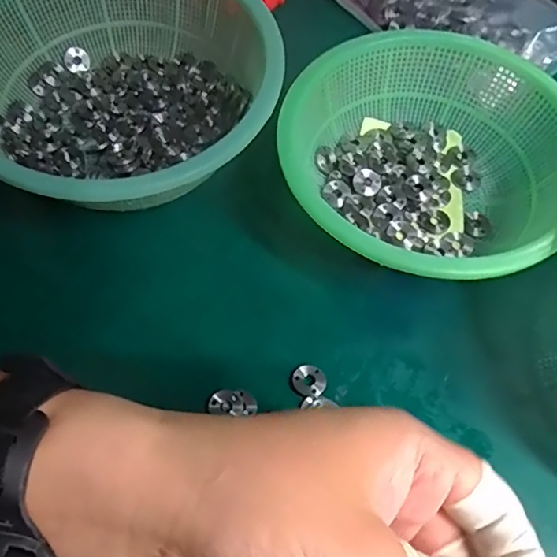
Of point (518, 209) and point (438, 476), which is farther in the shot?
point (518, 209)

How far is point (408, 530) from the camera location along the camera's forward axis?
198 millimetres

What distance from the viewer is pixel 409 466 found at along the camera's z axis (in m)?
0.18

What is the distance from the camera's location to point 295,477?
16.1 cm

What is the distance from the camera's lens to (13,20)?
1.098ft

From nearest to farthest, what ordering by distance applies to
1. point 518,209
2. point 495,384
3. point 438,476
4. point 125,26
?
point 438,476 < point 495,384 < point 518,209 < point 125,26

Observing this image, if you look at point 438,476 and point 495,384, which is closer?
point 438,476

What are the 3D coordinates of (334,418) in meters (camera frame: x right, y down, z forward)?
(0.019, 0.047, 0.186)

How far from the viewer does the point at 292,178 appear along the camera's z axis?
290mm

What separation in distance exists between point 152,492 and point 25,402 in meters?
0.05

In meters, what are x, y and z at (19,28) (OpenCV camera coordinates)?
(-0.164, -0.158, 0.339)

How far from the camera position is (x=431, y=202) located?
33.7cm

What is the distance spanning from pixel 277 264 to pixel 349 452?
16.6 centimetres

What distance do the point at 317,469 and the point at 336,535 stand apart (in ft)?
0.06

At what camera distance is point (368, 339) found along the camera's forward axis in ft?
0.98

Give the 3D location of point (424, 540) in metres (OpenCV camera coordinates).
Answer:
(0.052, 0.094, 0.200)

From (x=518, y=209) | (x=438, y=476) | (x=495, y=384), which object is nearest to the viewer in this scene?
(x=438, y=476)

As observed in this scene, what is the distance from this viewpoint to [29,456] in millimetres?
166

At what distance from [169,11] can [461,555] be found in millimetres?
352

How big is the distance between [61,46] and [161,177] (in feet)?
0.55

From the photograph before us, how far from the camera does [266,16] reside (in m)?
0.32

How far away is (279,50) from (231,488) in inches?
9.54
